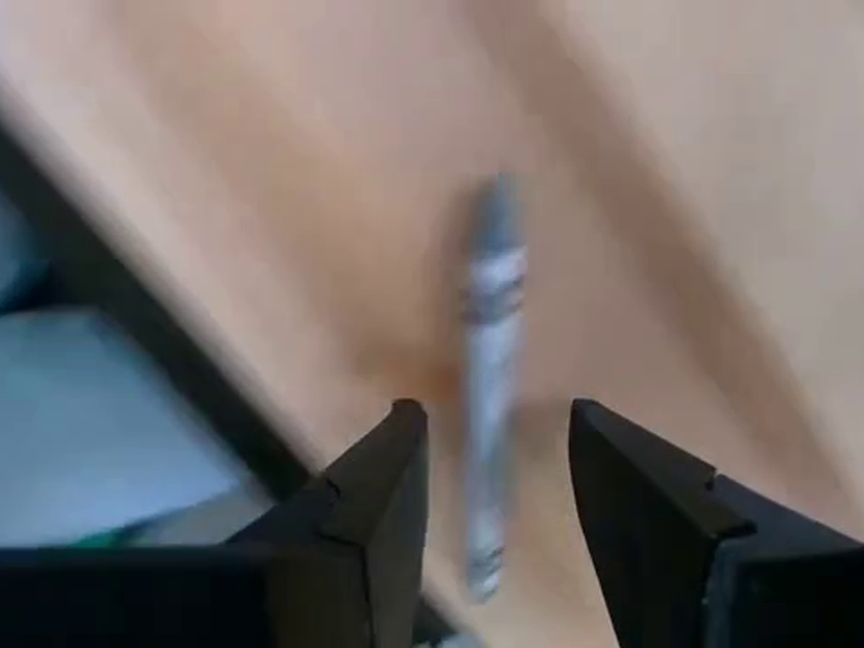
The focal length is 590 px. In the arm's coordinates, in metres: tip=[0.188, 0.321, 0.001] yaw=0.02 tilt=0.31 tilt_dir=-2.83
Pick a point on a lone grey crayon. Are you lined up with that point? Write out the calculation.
Lone grey crayon: pixel (492, 342)
Going straight down, the gripper lands at: (516, 401)
Gap right in the image ≈ -0.005 m
Gap up in the image ≈ 0.013 m
Image right, in the arm's axes = (cos(yaw), sin(yaw)) = (cos(0.02), sin(0.02)) = (1.000, 0.020)
Image up, in the arm's axes = (-sin(yaw), cos(yaw)) = (-0.020, 1.000)
Move = gap right * image right + gap up * image up = -0.005 * (1.000, 0.020) + 0.013 * (-0.020, 1.000) = (-0.005, 0.013) m
New position = tip + move = (0.188, 0.321) + (-0.005, 0.013) = (0.183, 0.334) m
Length of the move = sqrt((-0.005)^2 + 0.013^2) = 0.014 m
Lined up (within 0.02 m)? 0.014 < 0.02, so yes
